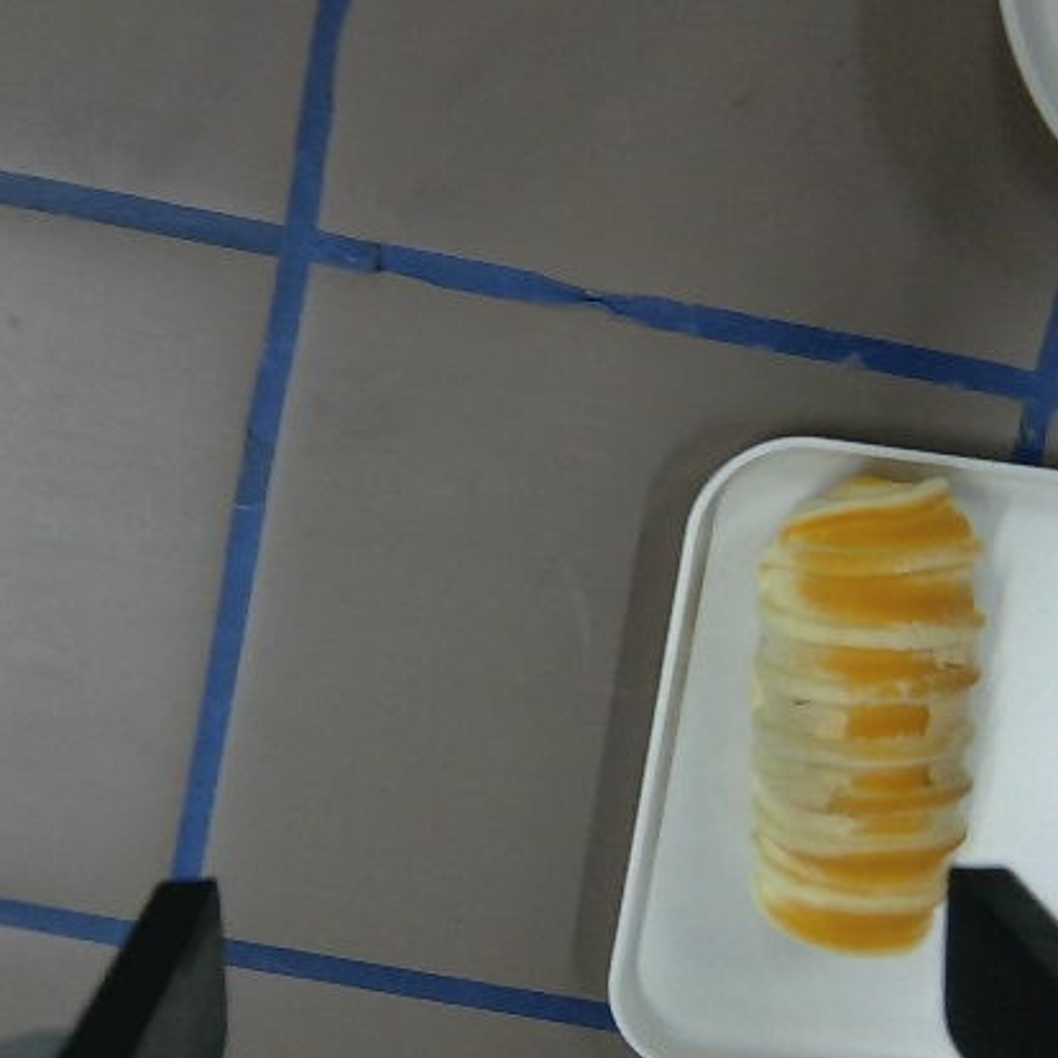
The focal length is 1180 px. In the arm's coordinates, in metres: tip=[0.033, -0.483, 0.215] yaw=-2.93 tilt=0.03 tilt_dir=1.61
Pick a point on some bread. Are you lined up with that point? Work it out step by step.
Bread: pixel (862, 727)
Spot straight below the gripper: (532, 564)
Offset right in the image ≈ 0.096 m
Offset up in the image ≈ -0.042 m
Image right, in the arm's axes = (cos(yaw), sin(yaw)) = (cos(-2.93), sin(-2.93)) = (-0.978, -0.210)
Image up, in the arm's axes = (-sin(yaw), cos(yaw)) = (0.210, -0.978)
Move = offset right × image right + offset up × image up = 0.096 × (-0.978, -0.210) + (-0.042) × (0.210, -0.978) = (-0.103, 0.021) m
New position = tip + move = (0.033, -0.483) + (-0.103, 0.021) = (-0.070, -0.462) m
Length of the move = √((-0.103)² + 0.021²) = 0.105 m
Lined up (within 0.02 m)? 0.105 ≥ 0.02, so no
